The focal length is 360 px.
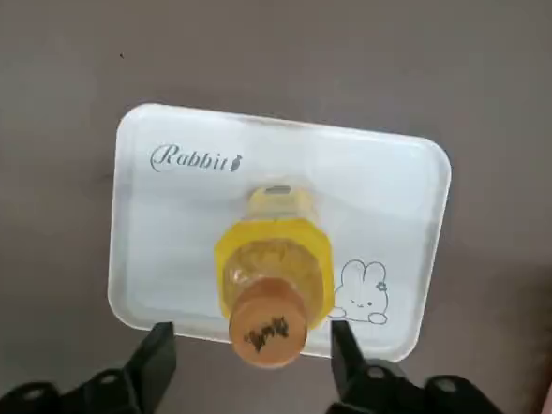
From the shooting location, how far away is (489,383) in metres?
0.362

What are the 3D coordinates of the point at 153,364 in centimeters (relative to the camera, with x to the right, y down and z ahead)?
(-4.1, 5.2, 11.9)

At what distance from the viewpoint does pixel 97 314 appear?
37.3cm

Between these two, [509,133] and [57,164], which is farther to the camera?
[57,164]

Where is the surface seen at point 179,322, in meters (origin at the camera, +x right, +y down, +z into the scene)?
(-0.098, 0.118, 0.368)

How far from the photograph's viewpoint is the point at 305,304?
154 millimetres

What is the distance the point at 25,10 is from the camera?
0.329 m

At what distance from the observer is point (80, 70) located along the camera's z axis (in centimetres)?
33.5

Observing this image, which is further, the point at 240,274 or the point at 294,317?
the point at 240,274

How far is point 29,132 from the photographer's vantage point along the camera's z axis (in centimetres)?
34.7

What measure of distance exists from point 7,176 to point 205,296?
230mm

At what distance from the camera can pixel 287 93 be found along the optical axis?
32.8 cm

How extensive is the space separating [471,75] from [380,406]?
0.319 meters

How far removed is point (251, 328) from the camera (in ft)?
0.454

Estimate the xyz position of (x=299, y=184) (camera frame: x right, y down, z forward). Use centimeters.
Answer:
(2.2, -2.1, 33.9)

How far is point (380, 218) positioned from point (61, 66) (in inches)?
13.06

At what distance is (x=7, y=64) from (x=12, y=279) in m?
0.214

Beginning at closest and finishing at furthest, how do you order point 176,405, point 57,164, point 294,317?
point 294,317
point 57,164
point 176,405

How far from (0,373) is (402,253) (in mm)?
442

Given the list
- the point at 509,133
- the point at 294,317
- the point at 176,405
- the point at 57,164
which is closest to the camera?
the point at 294,317

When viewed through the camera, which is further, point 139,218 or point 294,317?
point 139,218

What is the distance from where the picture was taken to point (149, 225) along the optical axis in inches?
13.93

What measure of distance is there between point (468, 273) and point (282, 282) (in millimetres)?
266
